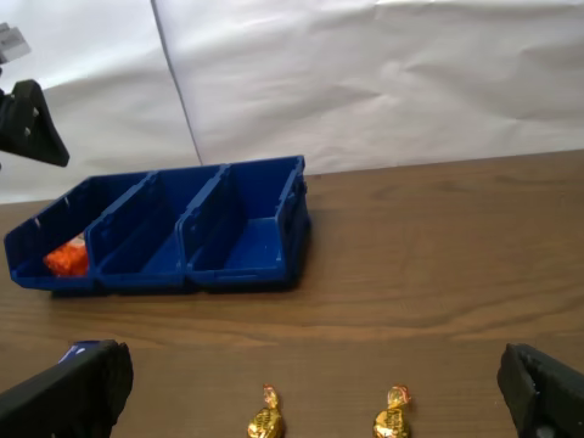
Quick check: how far is the gold candies at (267,417) from the spot at pixel (385,93) in centimetres? Digits only.
43.5
distance from camera to the spot at pixel (472,413) in centimetres? Digits only.
24.7
The gold candies at (267,417) and the white backdrop at (443,73): how much farther off is the second one in centimetres? Digits only.
25.8
Check if the spot at pixel (197,263) is closer to camera than the spot at pixel (381,170).
Yes.
The spot at pixel (397,134) is less than 100 centimeters from camera, true?
Yes.
